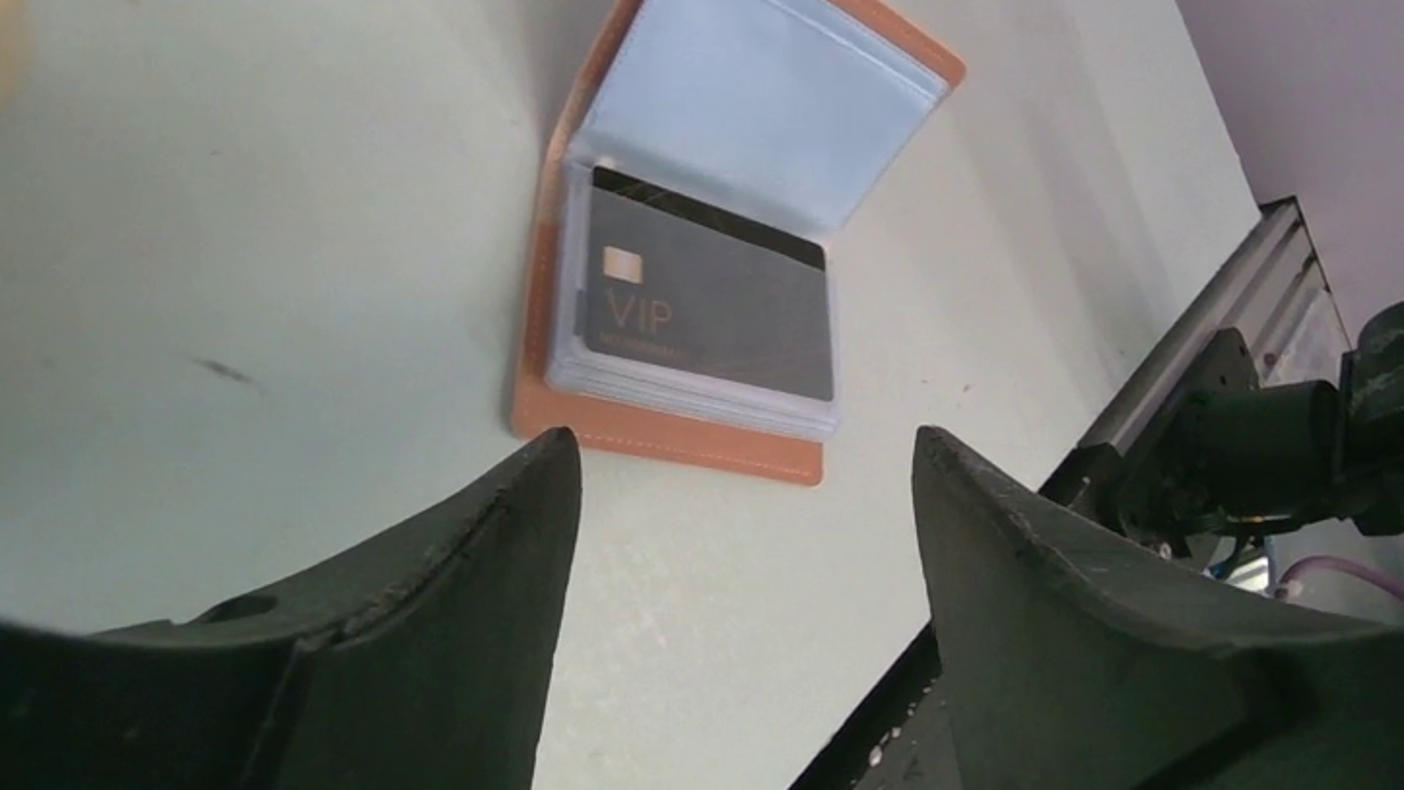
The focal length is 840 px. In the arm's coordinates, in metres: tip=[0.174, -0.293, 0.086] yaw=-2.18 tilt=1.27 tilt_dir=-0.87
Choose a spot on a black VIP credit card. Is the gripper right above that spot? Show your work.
Black VIP credit card: at (705, 292)
Where the gripper would land: (543, 492)
Error right in the image ≈ 0.040 m
Error up in the image ≈ 0.058 m
Image right, in the arm's axes = (cos(yaw), sin(yaw)) = (cos(-2.18), sin(-2.18)) = (-0.572, -0.820)
Image up, in the arm's axes = (-sin(yaw), cos(yaw)) = (0.820, -0.572)
Move = error right * image right + error up * image up = 0.040 * (-0.572, -0.820) + 0.058 * (0.820, -0.572) = (0.025, -0.066) m
Goal = tip + move = (0.174, -0.293) + (0.025, -0.066) = (0.199, -0.359) m
Distance to move = sqrt(0.025^2 + (-0.066)^2) = 0.071 m
Lined up (within 0.02 m)? 0.071 >= 0.02, so no
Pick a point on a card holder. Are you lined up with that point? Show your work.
Card holder: at (758, 88)
Where the gripper would land: (543, 492)
Error right in the image ≈ 0.037 m
Error up in the image ≈ 0.111 m
Image right, in the arm's axes = (cos(yaw), sin(yaw)) = (cos(-2.18), sin(-2.18)) = (-0.572, -0.820)
Image up, in the arm's axes = (-sin(yaw), cos(yaw)) = (0.820, -0.572)
Move = error right * image right + error up * image up = 0.037 * (-0.572, -0.820) + 0.111 * (0.820, -0.572) = (0.070, -0.094) m
Goal = tip + move = (0.174, -0.293) + (0.070, -0.094) = (0.244, -0.387) m
Distance to move = sqrt(0.070^2 + (-0.094)^2) = 0.117 m
Lined up (within 0.02 m)? 0.117 >= 0.02, so no
